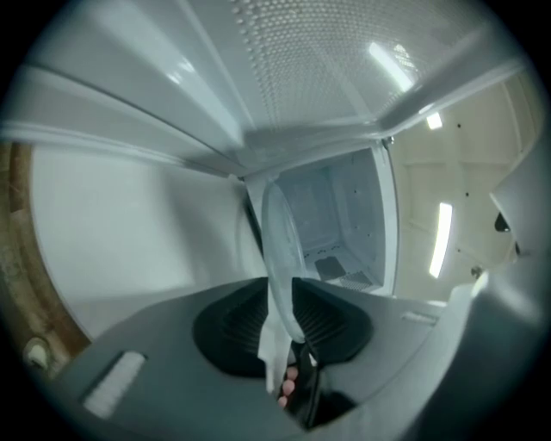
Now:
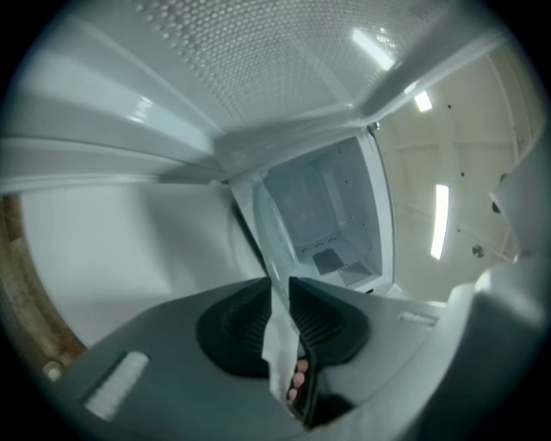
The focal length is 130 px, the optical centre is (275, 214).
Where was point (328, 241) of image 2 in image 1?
[331, 249]
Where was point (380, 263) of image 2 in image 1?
[383, 274]
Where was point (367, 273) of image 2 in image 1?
[368, 283]
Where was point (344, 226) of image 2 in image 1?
[348, 236]
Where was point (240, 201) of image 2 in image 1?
[253, 199]
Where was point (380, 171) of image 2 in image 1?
[390, 184]
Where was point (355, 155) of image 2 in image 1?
[367, 166]
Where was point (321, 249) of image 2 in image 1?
[323, 256]
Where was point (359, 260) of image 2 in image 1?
[361, 270]
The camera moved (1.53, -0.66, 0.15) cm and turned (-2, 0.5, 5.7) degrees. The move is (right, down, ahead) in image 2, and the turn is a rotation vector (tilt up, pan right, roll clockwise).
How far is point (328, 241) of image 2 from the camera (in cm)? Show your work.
Match in image 1: (331, 249)
Lens distortion: small
With the camera's turn undone = (331, 249) rotated by (2, -0.5, -5.7) degrees = (332, 238)
Shift in x = 332 - 328 = 4 px, too small to triangulate
Depth by eye: about 40.3 cm
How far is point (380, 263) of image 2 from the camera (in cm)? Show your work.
Match in image 1: (383, 274)
Lens distortion: too large to triangulate
Depth by eye: about 21.1 cm
